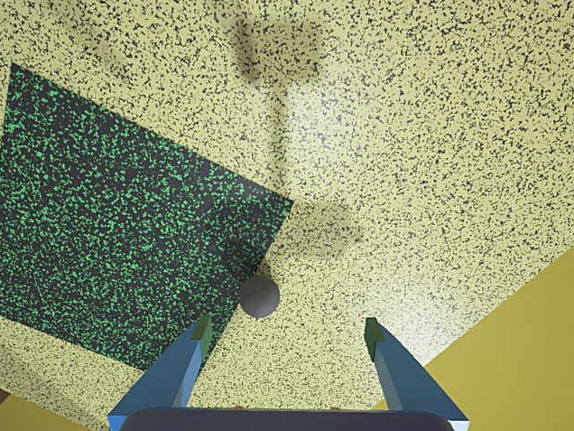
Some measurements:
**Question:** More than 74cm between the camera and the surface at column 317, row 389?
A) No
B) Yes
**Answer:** A

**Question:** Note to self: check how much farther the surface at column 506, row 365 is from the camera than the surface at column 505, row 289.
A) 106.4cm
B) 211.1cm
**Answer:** A

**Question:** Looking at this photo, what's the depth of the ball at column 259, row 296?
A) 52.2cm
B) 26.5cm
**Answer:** B

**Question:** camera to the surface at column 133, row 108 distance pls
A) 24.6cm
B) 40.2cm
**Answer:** A

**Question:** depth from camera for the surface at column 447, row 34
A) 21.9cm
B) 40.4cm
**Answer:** A

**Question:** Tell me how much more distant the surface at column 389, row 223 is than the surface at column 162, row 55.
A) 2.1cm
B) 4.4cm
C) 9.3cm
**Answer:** B

